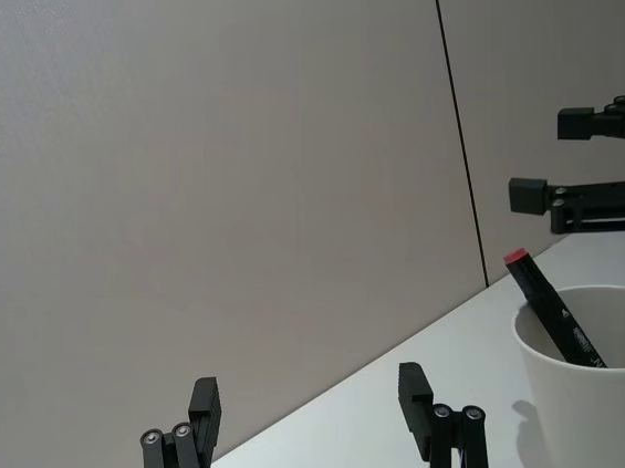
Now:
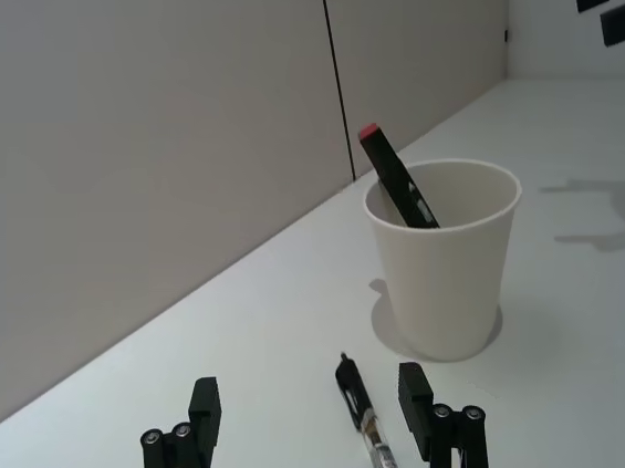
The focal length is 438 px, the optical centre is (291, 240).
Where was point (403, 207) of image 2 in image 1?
[556, 334]
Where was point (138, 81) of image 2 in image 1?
[294, 199]
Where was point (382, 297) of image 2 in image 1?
[528, 422]
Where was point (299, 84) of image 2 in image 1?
[435, 195]
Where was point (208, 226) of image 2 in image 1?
[344, 327]
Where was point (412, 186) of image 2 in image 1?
[565, 313]
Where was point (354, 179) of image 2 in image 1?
[487, 285]
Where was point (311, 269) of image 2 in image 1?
[446, 380]
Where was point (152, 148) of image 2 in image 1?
[300, 256]
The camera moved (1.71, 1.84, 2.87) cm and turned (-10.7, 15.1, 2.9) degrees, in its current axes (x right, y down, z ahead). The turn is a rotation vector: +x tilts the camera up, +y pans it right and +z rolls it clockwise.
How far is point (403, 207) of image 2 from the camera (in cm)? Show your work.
Match in image 1: (556, 334)
Lens distortion: small
Without the rotation = (556, 334) rotated by (10.7, -15.1, -2.9) degrees = (416, 236)
Parallax in y = 236 - 207 = 29 px
Pixels from centre = 236 - 240 = -4 px
Depth = (focal length * move down - pixels from centre * move ahead) / parallax = (438 * 1.84 - (-4) * 2.87) / 29 = (805.92 - (-11.48)) / 29 = 817.4 / 29 = 28.2 cm
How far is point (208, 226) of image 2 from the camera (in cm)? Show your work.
Match in image 1: (344, 327)
Lens distortion: small
Without the rotation = (344, 327) rotated by (10.7, -15.1, -2.9) degrees = (230, 244)
Parallax in x = 230 - 208 = 22 px
Pixels from centre = 230 - 291 = -61 px
Depth = (focal length * move right - pixels from centre * move ahead) / parallax = (438 * 1.71 - (-61) * 2.87) / 22 = (748.98 - (-175.07)) / 22 = 924.05 / 22 = 42.0 cm
